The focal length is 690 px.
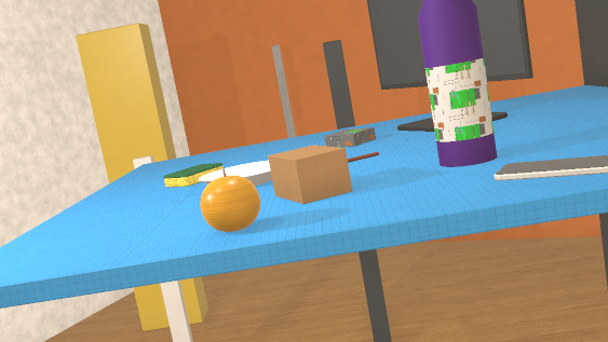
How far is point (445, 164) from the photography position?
1082 millimetres

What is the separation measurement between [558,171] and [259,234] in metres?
0.383

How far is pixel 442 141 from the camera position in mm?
1077

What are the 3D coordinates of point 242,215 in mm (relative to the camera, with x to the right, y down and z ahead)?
(-78, 56, 868)

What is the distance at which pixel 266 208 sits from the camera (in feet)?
3.311

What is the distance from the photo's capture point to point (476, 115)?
3.440 feet

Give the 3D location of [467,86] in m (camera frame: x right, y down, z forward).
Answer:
(0.242, -0.125, 1.040)

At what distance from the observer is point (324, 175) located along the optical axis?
1.001 meters

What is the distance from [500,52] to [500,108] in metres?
0.354

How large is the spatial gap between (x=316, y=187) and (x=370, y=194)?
0.079 metres

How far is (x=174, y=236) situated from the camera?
0.931m

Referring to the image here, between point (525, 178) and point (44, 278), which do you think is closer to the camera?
point (44, 278)

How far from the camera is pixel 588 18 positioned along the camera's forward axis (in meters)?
1.796

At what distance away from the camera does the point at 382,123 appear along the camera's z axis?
73.38 inches

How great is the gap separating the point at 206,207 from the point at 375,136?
0.757 m
